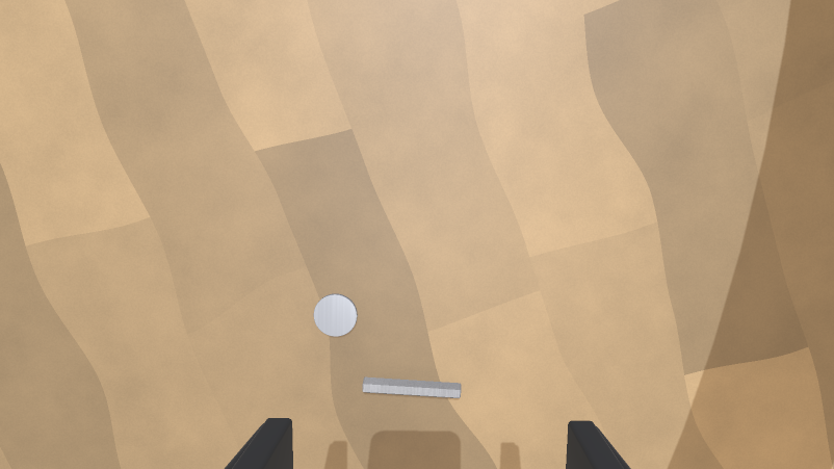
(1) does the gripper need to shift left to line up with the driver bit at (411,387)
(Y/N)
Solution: Y
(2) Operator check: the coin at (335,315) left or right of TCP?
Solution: left
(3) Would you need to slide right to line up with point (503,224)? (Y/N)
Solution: Y
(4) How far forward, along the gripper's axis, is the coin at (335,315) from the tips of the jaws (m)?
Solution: 0.104
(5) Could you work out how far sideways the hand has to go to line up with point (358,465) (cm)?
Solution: 3.8 left
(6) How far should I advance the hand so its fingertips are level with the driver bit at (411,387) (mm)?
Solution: 99
